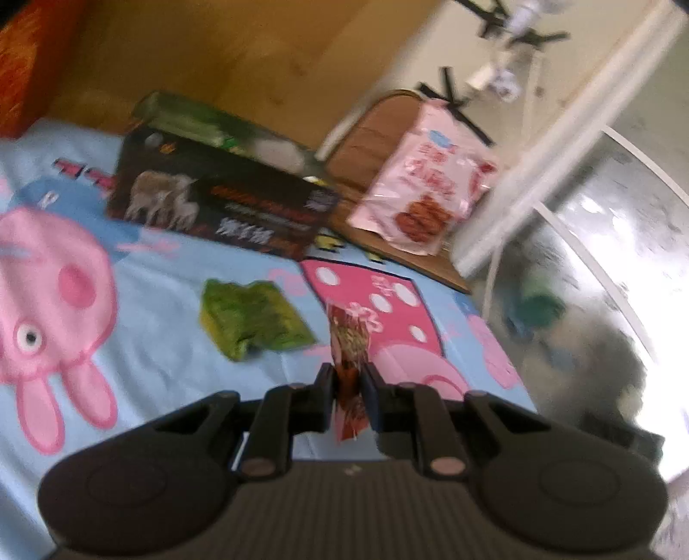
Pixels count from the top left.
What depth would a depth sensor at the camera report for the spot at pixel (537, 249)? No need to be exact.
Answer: Estimated at 640 millimeters.
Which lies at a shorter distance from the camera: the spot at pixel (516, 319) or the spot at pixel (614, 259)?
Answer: That's the spot at pixel (614, 259).
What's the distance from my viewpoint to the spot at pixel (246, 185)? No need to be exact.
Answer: About 239 millimeters.
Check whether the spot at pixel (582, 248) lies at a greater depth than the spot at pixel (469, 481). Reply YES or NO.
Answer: YES
